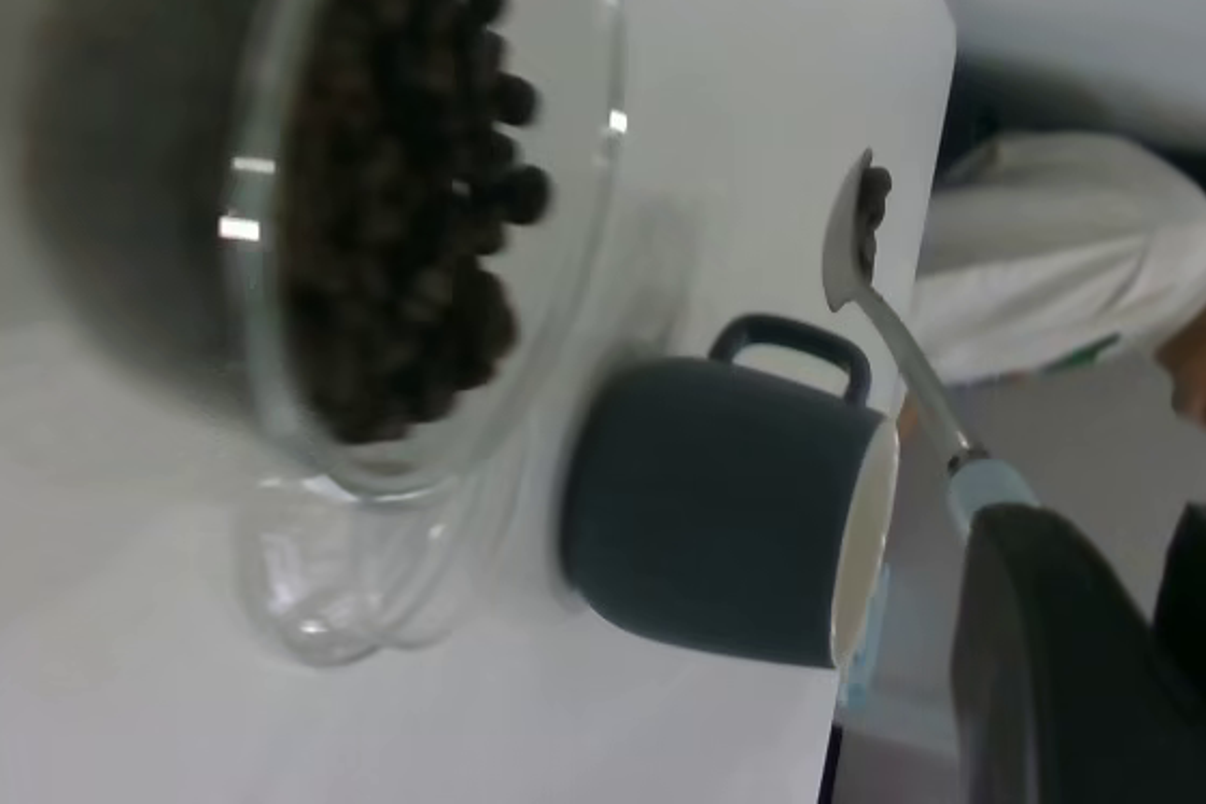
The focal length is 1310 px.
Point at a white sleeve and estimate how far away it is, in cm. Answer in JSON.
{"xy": [1075, 244], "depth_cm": 110.5}
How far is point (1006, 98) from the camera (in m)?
1.14
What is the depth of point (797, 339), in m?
0.48
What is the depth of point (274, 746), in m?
0.30
